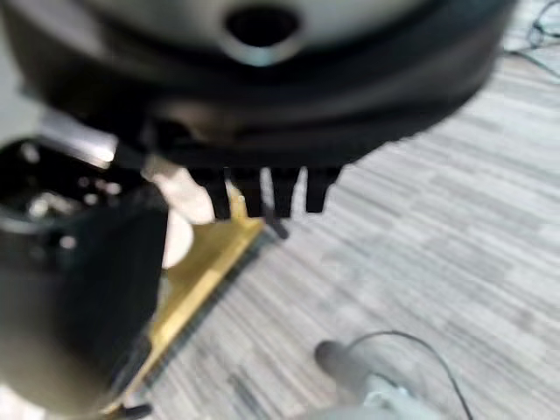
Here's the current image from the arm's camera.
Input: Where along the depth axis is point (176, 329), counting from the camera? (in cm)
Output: 58.2cm.
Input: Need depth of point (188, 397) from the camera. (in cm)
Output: 62.8cm.
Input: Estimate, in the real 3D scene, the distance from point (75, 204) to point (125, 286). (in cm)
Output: 3.0cm.
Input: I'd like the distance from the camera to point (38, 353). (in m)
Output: 0.078m.
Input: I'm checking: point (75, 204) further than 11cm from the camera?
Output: No.
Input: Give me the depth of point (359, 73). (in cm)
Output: 4.9cm.
